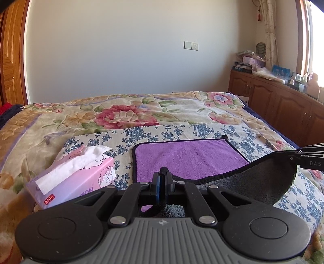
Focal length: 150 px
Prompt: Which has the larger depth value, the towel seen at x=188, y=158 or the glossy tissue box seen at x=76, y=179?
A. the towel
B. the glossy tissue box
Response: A

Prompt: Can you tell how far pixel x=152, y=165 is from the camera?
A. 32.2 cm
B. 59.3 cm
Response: A

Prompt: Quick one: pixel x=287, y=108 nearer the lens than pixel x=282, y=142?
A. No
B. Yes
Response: A

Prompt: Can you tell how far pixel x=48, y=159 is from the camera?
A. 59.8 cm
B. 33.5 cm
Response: B

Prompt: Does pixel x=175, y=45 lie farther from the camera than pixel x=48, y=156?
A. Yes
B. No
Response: A

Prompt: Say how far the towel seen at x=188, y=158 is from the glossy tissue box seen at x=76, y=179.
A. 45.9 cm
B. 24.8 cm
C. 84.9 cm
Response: B

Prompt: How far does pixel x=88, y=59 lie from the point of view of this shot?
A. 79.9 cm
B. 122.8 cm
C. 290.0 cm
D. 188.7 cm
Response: B

